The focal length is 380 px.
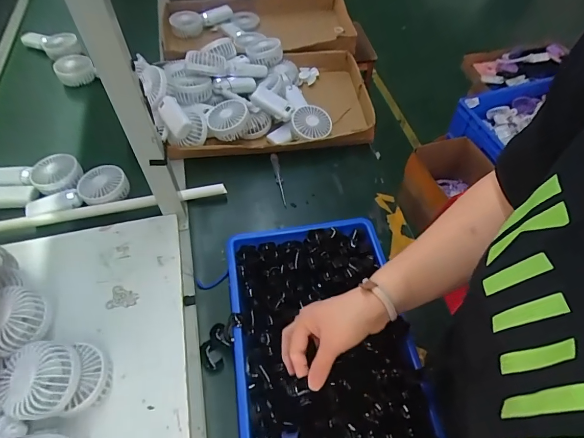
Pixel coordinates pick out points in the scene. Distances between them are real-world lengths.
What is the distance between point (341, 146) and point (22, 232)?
2.082 feet

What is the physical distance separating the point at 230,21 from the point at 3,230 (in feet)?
2.631

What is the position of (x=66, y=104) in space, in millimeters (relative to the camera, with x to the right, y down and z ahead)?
(-725, -370, 1249)

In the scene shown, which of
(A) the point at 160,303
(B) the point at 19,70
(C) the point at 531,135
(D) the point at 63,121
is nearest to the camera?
(C) the point at 531,135

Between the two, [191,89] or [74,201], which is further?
[191,89]

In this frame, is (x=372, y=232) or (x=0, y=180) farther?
(x=0, y=180)

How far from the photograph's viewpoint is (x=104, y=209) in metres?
0.703

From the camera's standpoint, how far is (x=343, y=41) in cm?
98.1

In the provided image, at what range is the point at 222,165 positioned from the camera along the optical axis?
0.801 m

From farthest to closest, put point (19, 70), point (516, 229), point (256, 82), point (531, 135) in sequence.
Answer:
point (19, 70) → point (256, 82) → point (531, 135) → point (516, 229)

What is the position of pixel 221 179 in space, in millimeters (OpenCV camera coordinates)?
(-137, -76, 750)

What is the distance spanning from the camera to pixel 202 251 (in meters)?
0.696

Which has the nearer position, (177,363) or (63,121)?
(177,363)

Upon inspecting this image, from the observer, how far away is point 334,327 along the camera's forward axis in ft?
1.393

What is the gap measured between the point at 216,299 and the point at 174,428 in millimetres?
192

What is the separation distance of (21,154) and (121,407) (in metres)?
1.243

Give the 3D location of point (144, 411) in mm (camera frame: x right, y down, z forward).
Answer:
(-194, 253, 508)

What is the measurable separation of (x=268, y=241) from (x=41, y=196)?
0.451 metres

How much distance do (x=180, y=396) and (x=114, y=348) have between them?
123 millimetres

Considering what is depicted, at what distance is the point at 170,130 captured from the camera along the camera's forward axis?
765 mm

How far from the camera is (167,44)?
1.063 meters

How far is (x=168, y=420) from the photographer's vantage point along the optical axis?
1.649ft

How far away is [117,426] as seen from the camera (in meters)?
0.492
